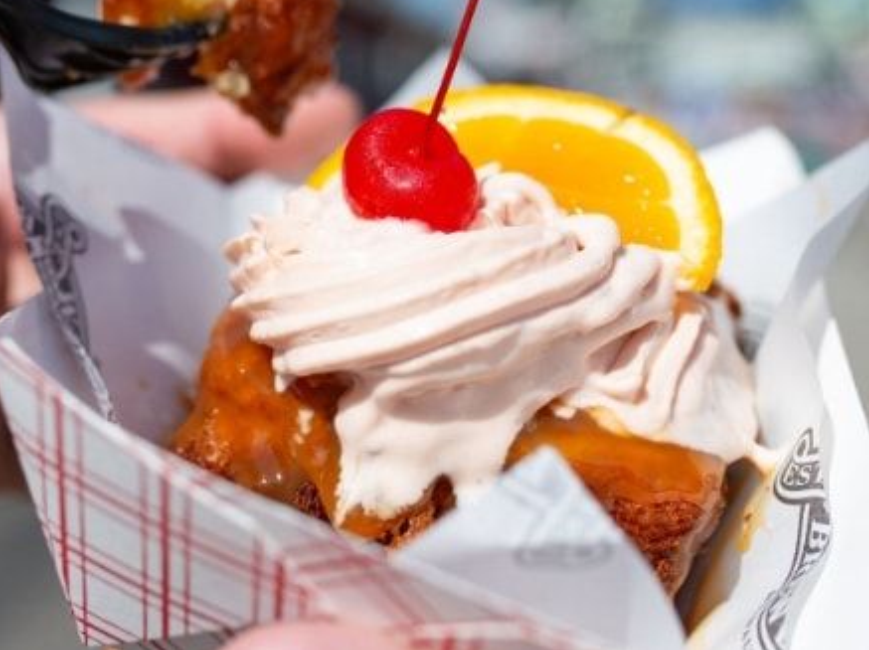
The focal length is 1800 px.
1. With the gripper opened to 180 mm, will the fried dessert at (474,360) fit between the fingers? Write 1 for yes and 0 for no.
1
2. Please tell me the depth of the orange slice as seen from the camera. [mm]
324 mm
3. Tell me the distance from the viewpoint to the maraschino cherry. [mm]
297 mm
